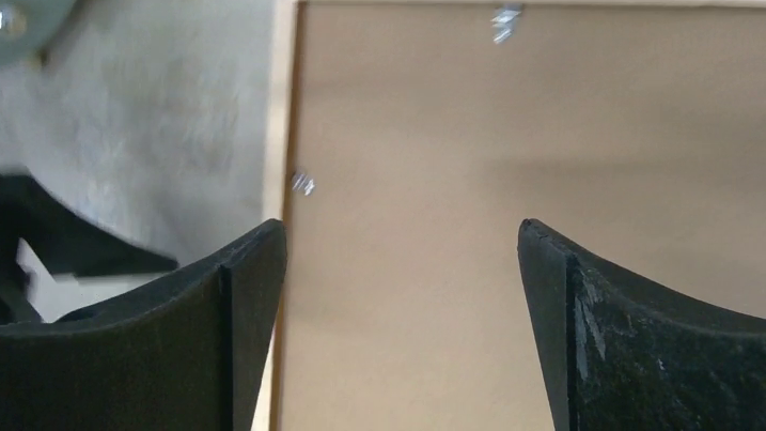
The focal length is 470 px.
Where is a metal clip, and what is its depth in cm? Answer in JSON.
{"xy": [506, 16], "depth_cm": 21.9}
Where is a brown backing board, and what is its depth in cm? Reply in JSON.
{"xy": [642, 126], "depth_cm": 20.6}
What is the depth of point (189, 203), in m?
0.34
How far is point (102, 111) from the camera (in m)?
0.37
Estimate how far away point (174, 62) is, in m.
0.33
